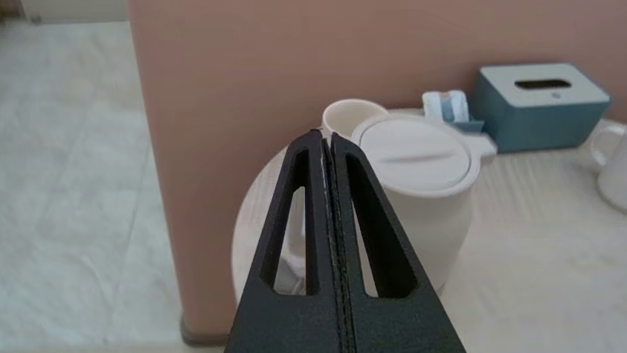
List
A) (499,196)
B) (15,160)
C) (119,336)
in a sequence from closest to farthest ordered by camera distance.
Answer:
(499,196), (119,336), (15,160)

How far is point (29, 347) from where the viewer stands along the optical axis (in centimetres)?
127.2

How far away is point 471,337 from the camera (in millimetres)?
523

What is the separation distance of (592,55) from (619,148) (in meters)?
0.213

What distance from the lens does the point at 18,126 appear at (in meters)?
1.930

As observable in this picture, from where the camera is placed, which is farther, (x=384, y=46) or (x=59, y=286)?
(x=59, y=286)

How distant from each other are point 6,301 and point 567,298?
57.31 inches

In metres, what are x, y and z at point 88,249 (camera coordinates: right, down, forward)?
(-0.731, 0.237, 1.525)

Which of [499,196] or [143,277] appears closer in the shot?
[499,196]

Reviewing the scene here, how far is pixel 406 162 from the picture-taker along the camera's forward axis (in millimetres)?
449

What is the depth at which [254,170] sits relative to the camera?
90.9 centimetres

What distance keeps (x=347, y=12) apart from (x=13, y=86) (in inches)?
79.38

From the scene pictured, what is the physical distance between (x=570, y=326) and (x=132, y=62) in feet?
7.490

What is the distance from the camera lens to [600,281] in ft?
1.953

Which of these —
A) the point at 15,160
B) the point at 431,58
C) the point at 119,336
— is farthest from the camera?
the point at 15,160

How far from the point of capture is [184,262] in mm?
1084

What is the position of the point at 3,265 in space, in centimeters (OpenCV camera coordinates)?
(-97.6, 28.0, 145.8)

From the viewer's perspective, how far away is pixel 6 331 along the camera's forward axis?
4.263 feet

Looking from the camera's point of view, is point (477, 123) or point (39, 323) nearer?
point (477, 123)

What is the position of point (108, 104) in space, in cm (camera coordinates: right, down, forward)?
(-91.2, -32.0, 209.0)

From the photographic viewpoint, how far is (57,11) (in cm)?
262.2

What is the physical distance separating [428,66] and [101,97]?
1763mm

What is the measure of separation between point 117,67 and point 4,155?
2.368 feet
